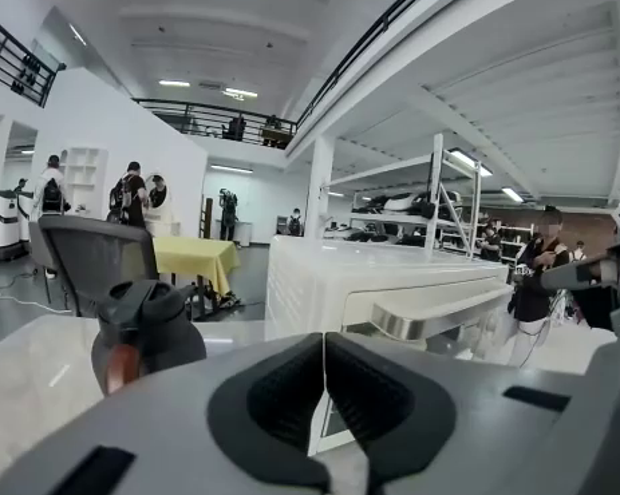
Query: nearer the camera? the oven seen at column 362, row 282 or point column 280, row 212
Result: the oven seen at column 362, row 282
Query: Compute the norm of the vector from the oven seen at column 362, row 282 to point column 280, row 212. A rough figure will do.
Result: 5.8 meters
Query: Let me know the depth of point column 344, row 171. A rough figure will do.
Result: 5.2 meters
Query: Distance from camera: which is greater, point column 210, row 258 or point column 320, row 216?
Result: point column 320, row 216
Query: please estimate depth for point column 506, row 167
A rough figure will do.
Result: 2.5 meters
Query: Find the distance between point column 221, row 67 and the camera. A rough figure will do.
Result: 4.7 meters
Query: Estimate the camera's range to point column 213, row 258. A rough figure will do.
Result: 1.2 meters
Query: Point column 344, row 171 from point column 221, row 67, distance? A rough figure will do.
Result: 5.1 meters
